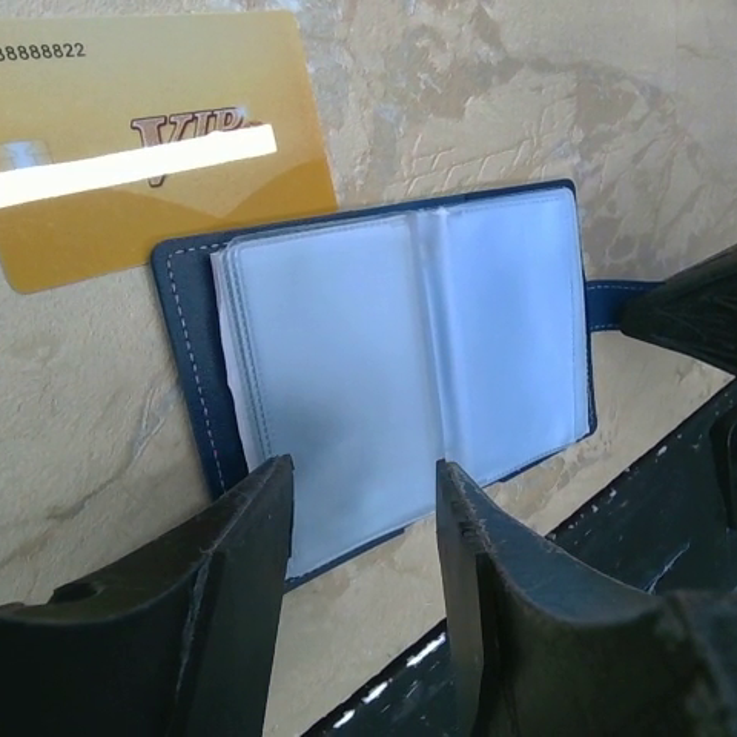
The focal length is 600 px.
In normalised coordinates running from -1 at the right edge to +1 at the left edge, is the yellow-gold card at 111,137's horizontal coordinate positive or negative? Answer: positive
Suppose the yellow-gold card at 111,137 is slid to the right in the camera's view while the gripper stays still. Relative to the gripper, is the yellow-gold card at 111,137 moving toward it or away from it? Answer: toward it
